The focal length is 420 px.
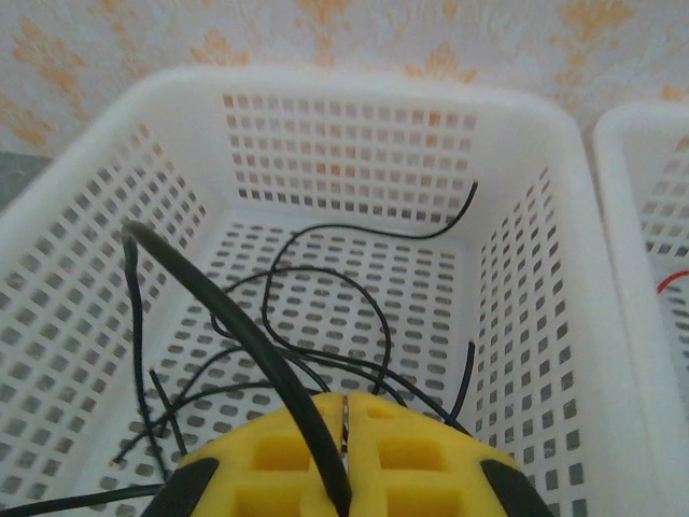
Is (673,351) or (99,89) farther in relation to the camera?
(99,89)

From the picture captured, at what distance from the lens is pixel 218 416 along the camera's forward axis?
0.760 ft

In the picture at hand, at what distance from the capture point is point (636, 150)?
23.0 centimetres

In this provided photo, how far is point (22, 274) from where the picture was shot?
0.193 m

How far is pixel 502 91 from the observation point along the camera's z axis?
245 mm

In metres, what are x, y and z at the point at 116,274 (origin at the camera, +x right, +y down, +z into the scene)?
(-0.133, 0.011, 0.240)

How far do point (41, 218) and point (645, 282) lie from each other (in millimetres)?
266

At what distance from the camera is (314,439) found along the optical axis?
5.6 cm

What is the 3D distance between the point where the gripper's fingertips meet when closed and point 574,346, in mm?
103

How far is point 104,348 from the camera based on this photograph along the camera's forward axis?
0.232 m

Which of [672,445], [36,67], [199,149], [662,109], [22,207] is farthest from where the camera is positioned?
[36,67]

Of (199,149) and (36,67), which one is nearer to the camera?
(199,149)

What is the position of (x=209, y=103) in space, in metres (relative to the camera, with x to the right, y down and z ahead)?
(-0.092, -0.100, 0.277)

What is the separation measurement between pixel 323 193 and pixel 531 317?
170mm

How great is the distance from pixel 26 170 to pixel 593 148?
17.90 inches

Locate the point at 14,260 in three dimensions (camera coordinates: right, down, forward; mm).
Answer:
(-152, 2, 190)

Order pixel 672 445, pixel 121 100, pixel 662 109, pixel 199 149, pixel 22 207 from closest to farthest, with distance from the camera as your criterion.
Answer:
pixel 672 445 → pixel 22 207 → pixel 662 109 → pixel 121 100 → pixel 199 149

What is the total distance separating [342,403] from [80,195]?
0.670ft

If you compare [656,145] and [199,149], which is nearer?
[656,145]

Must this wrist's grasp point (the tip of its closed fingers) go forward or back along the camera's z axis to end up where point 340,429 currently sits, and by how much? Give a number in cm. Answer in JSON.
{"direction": "back", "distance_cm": 2.1}

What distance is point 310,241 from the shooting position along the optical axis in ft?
1.005

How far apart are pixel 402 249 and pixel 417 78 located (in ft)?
0.369

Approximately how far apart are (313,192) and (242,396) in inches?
5.84

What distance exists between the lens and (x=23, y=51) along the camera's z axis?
1.011 ft

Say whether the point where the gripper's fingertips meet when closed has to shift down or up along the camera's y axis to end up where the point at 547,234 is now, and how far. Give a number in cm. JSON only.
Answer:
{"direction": "up", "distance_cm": 4.5}

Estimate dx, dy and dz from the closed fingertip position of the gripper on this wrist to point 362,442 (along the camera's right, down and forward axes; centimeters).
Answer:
(0.2, -0.5, -2.5)

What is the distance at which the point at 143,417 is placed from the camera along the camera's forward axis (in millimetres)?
229
